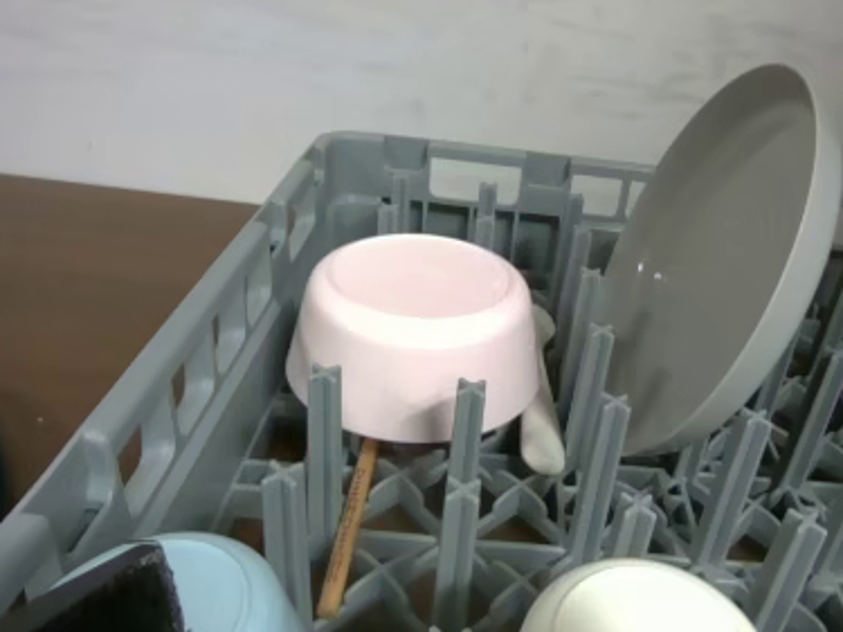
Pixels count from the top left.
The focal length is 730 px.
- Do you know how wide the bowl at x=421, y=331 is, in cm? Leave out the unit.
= 10.8
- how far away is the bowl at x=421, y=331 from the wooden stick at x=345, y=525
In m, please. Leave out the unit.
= 0.083
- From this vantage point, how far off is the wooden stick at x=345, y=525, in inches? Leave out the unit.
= 11.4
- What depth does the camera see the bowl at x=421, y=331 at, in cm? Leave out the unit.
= 30.1
